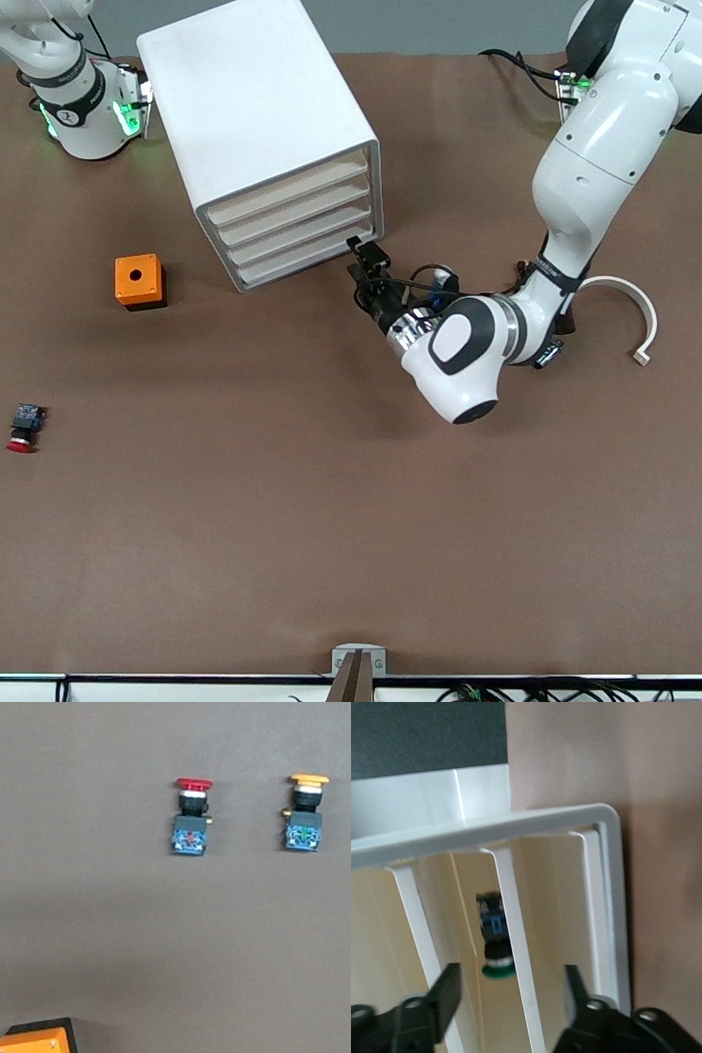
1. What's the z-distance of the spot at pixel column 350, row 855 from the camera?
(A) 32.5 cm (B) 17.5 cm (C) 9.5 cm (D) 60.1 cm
(D)
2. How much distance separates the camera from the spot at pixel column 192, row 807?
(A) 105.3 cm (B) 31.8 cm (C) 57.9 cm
(C)
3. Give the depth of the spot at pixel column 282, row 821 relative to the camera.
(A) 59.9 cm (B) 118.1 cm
(A)
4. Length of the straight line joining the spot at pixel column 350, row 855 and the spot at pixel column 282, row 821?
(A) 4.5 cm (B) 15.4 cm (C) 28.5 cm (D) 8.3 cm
(D)
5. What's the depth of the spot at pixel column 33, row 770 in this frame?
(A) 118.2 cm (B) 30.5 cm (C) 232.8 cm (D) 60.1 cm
(D)
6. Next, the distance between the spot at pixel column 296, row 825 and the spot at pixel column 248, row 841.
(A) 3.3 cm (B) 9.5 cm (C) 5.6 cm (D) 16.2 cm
(C)
